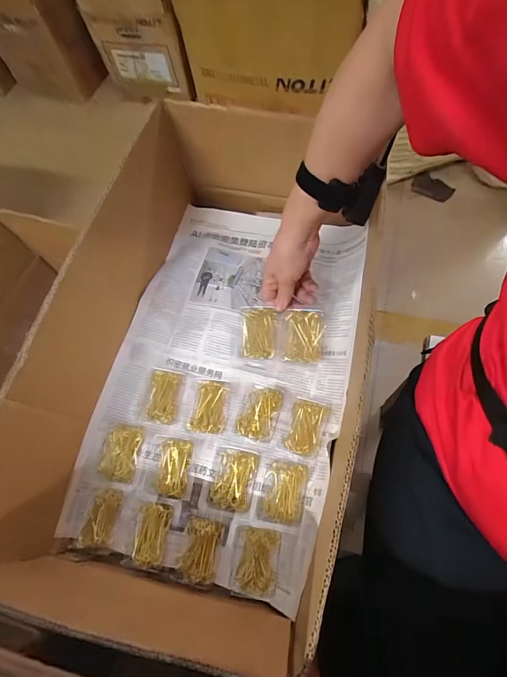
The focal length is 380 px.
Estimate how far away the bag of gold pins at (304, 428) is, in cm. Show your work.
Endpoints: (313, 402), (297, 455)
Real size ≈ 7.5 cm
Size in the image = √((313 - 297)² + (455 - 402)²) = 55 px
Depth = focal length · real size / size in the image = 380 · 7.5 / 55 = 51.8 cm
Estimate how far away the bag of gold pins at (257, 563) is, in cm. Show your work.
Endpoints: (265, 528), (251, 597)
Real size ≈ 8.7 cm
Size in the image = √((265 - 251)² + (597 - 528)²) = 70 px
Depth = focal length · real size / size in the image = 380 · 8.7 / 70 = 47.2 cm
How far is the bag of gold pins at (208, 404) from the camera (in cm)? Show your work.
Endpoints: (214, 380), (205, 433)
Real size ≈ 7.5 cm
Size in the image = √((214 - 205)² + (433 - 380)²) = 54 px
Depth = focal length · real size / size in the image = 380 · 7.5 / 54 = 52.8 cm
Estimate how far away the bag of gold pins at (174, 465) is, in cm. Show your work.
Endpoints: (179, 439), (169, 498)
Real size ≈ 8.1 cm
Size in the image = √((179 - 169)² + (498 - 439)²) = 60 px
Depth = focal length · real size / size in the image = 380 · 8.1 / 60 = 51.3 cm
